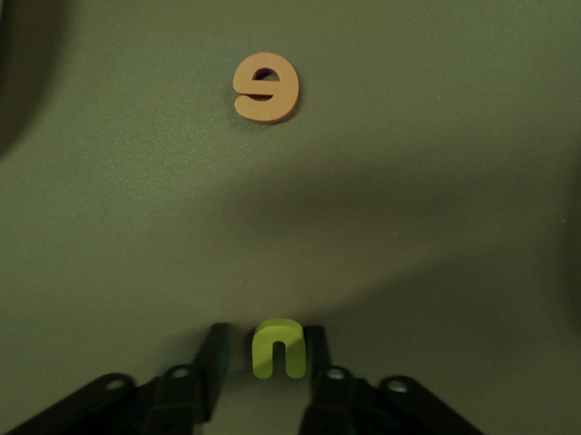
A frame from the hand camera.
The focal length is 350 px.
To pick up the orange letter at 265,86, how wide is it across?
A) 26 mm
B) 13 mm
A) 26 mm
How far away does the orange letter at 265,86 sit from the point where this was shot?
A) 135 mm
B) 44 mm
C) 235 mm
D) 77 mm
A) 135 mm
